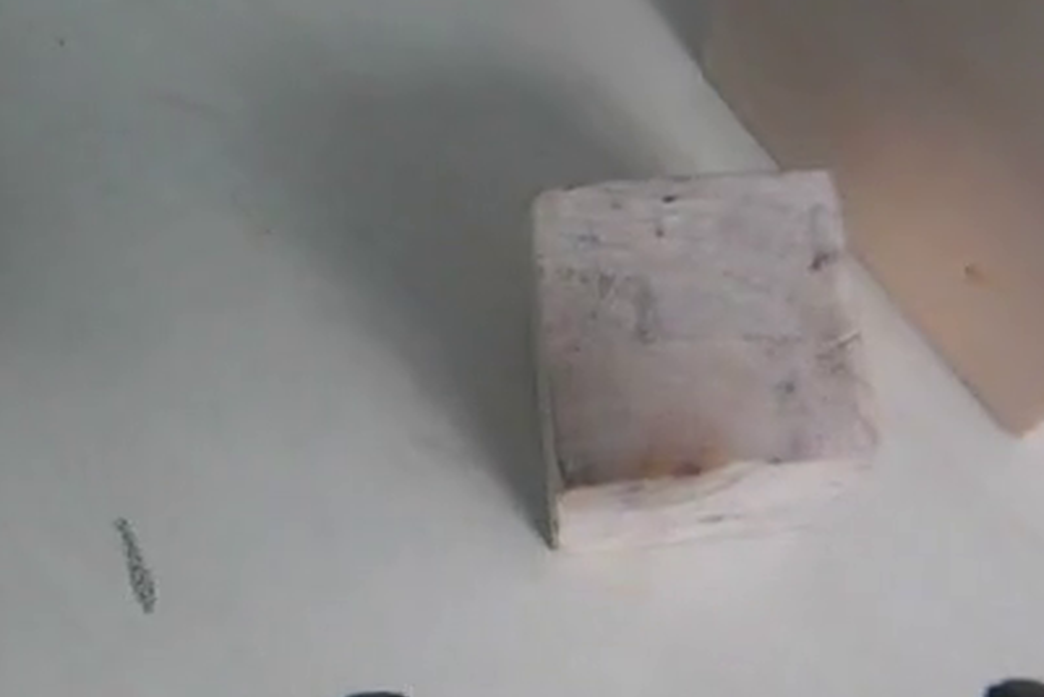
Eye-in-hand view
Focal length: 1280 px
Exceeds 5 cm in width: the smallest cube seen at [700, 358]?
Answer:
No.
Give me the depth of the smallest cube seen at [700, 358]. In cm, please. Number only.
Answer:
15.5
